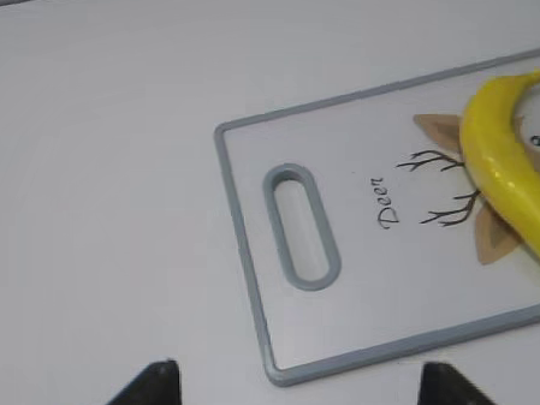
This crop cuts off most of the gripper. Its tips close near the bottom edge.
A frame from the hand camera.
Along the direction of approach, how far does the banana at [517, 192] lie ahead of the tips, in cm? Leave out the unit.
27.6
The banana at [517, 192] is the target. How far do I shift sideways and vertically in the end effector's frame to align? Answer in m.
0.148 right and 0.033 down
